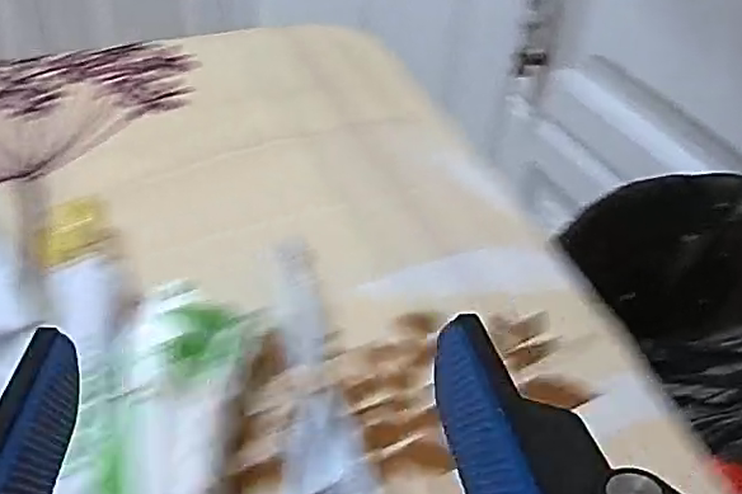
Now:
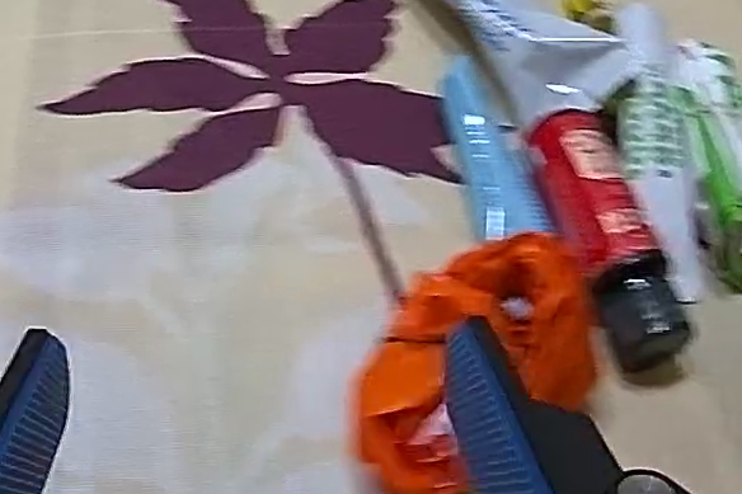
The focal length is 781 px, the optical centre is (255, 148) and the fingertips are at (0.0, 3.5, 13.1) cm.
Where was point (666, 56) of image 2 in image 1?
[105, 324]
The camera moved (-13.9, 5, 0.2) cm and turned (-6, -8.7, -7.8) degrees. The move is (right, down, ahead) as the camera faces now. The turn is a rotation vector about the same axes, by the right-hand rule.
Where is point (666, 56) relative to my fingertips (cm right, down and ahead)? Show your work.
In image 1: (105, 324)
Lens distortion: too large to triangulate
Estimated depth ≈ 21.2 cm
Right of the camera ≈ 12.5 cm
Down from the camera ≈ -2.8 cm
From the fingertips = (right, down, depth) - fingertips = (12.5, -2.8, 21.2) - (0.0, 3.5, 13.1) = (12.5, -6.3, 8.1) cm
Between the fingers? no
